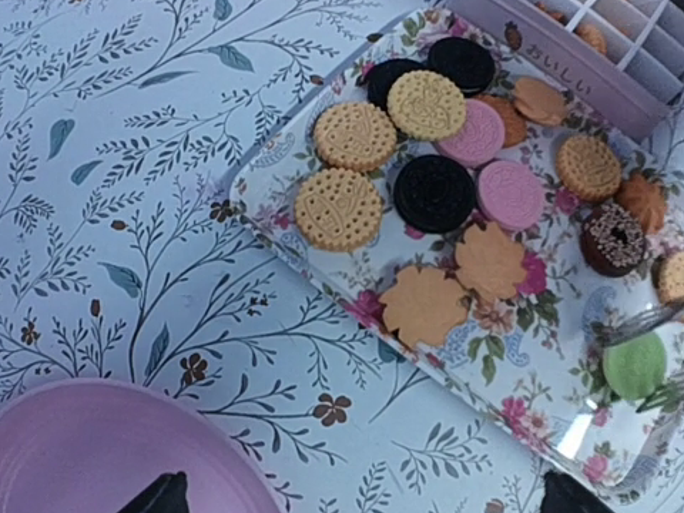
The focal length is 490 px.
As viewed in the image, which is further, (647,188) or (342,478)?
(647,188)

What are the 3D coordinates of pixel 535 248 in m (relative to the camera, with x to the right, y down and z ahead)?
(0.114, -0.005, 0.271)

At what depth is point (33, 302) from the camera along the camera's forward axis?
0.821ft

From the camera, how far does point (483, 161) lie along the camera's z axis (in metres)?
0.277

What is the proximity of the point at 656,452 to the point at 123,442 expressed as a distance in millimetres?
297

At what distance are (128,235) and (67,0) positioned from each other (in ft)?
0.771

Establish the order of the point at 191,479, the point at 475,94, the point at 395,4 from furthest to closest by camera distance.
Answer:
the point at 395,4 → the point at 475,94 → the point at 191,479

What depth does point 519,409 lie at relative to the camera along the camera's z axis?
243mm

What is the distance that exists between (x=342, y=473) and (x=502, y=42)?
294mm

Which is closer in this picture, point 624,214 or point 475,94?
point 624,214

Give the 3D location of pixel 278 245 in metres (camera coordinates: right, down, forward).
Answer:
(-0.033, -0.006, 0.252)

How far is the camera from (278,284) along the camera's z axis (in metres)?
0.262

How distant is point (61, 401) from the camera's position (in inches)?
8.41

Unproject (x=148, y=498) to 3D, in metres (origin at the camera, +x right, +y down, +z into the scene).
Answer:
(-0.037, 0.046, 0.080)

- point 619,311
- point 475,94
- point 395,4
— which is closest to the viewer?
point 619,311

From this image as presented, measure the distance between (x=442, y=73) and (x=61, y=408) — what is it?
29.7 centimetres

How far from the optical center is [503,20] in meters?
0.291

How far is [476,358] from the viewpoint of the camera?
9.87 inches

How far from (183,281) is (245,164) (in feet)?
0.257

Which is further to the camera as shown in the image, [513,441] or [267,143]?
[267,143]

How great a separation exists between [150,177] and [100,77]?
0.098 meters

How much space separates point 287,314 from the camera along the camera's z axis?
257 millimetres

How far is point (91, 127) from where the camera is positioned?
0.287 meters
